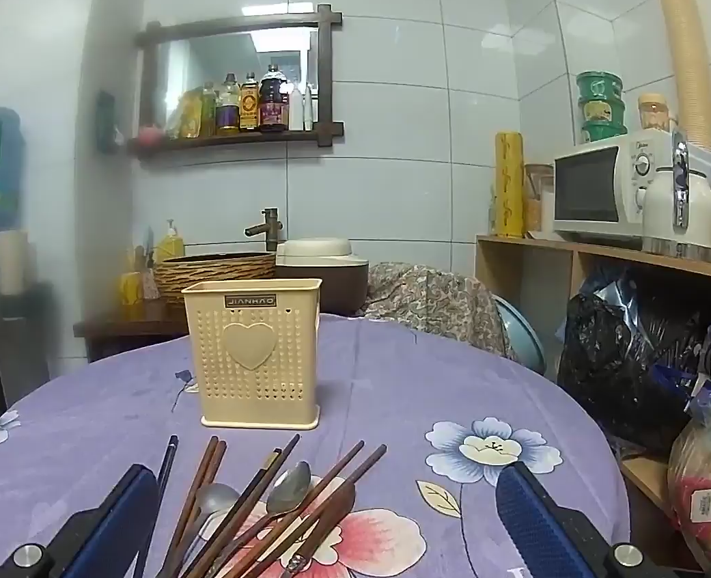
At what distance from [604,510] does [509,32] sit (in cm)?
175.9

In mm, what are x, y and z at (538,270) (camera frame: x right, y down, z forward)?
(655, -82, 1411)

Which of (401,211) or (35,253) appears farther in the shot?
(401,211)

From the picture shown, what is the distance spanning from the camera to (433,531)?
0.27 metres

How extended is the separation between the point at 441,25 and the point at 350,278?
1.15m

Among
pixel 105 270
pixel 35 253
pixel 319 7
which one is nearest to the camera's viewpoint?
pixel 35 253

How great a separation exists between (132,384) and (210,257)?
33.13 inches

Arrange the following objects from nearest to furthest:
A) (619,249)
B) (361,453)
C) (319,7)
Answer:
(361,453)
(619,249)
(319,7)

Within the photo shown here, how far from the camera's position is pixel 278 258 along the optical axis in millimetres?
1038

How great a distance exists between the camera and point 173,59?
133.3 cm

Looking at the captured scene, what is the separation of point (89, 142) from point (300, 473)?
122.9 cm

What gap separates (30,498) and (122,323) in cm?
81.6

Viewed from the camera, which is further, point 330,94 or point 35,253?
point 330,94

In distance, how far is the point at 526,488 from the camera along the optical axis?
8.9 cm

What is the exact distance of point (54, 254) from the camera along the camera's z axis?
3.281 feet

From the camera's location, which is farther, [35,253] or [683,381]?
[35,253]

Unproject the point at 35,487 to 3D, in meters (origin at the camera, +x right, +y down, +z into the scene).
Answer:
(-0.295, 0.173, 0.271)

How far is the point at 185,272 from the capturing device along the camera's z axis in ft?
3.38

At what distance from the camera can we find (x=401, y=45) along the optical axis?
1.41 meters

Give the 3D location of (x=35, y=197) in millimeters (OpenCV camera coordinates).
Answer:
(-933, -313, 965)

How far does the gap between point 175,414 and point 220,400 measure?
7.9cm

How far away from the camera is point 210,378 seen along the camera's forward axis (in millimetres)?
421

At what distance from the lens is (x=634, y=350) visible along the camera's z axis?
66.0 centimetres
